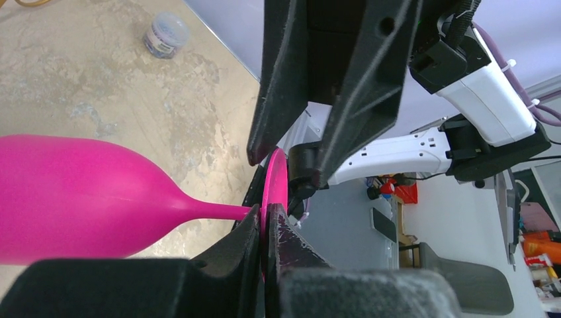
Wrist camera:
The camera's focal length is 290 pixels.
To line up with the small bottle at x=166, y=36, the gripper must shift left.
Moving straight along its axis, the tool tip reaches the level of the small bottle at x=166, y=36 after 0.390 m.
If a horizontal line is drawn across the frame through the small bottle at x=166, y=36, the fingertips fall below it.
